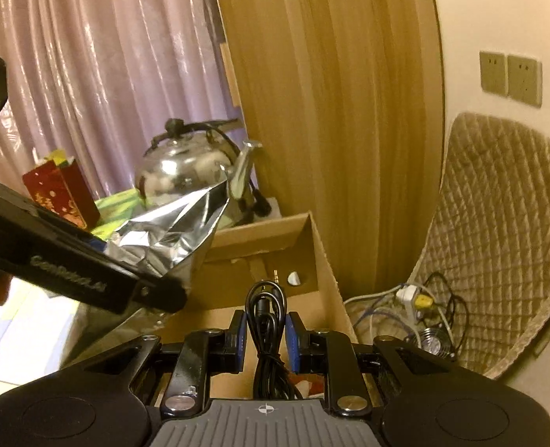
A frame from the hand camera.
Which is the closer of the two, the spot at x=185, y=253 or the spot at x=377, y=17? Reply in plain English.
The spot at x=185, y=253, it seems.
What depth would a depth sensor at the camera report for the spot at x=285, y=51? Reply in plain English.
Somewhere near 20.7 in.
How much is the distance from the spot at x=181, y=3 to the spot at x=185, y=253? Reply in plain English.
Somewhere around 55.6 in.
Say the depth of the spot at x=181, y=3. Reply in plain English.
The spot at x=181, y=3 sits about 40.5 in away.
